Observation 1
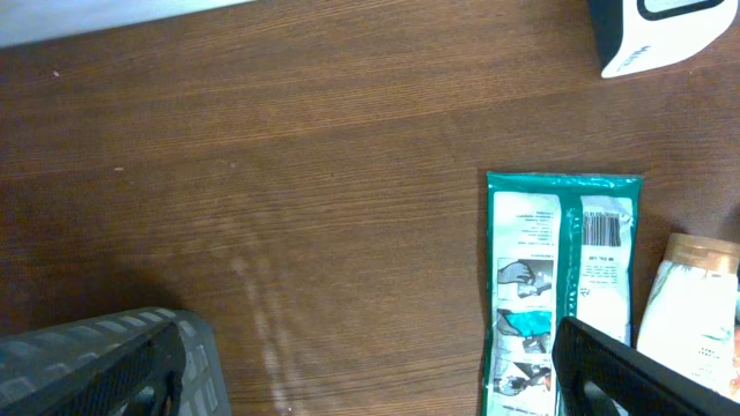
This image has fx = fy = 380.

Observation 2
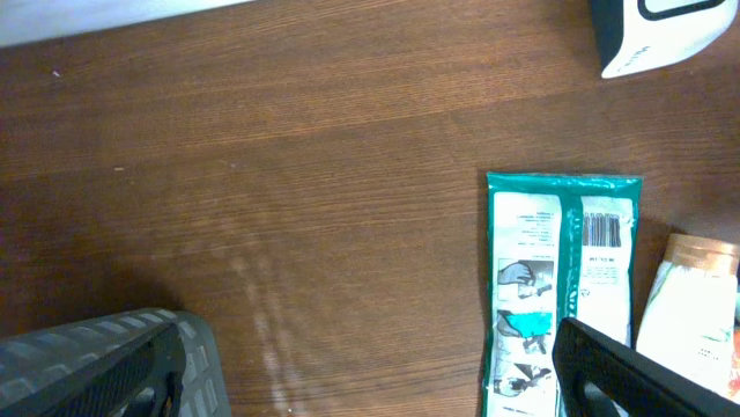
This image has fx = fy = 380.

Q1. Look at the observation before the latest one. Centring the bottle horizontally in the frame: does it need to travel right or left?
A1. left

